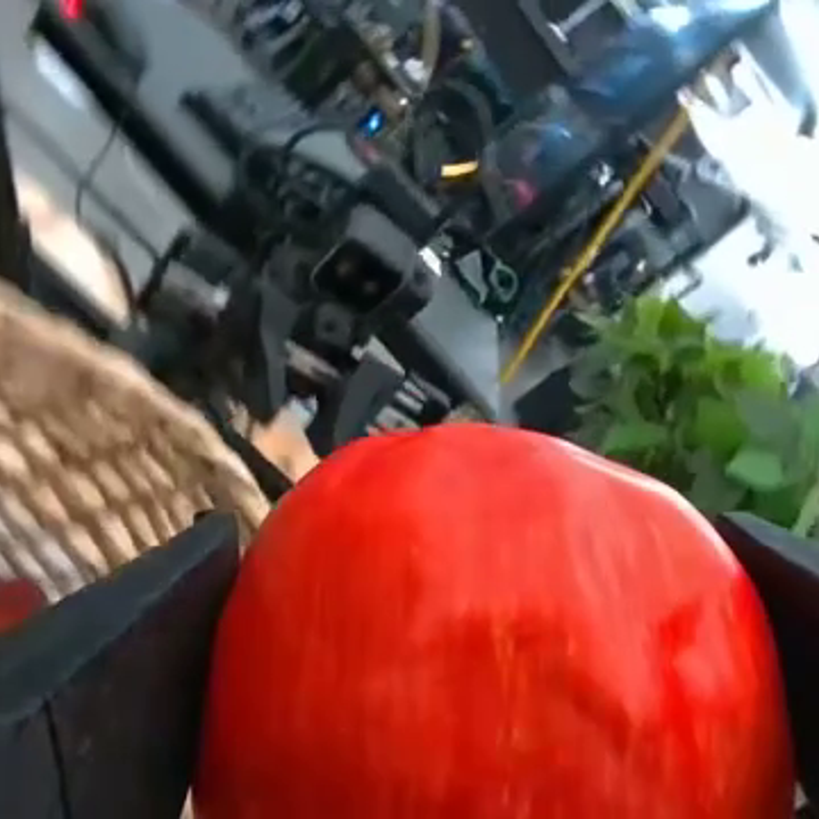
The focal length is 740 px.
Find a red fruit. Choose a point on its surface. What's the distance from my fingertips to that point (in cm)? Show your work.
Where the fingertips would meet: at (489, 540), depth ≈ 10.9 cm
Red fruit: at (497, 658), depth ≈ 7.2 cm
Ahead = object depth - fingertip depth = 7.2 - 10.9 = -3.7 cm
Right of the fingertips ≈ -0.3 cm
Down from the fingertips ≈ 0.5 cm
Distance = √(ahead² + right² + down²) = √((-3.7)² + (-0.3)² + 0.5²) = 3.7 cm
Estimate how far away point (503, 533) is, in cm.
7.9
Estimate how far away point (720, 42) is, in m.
0.785
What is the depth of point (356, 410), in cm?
39.7
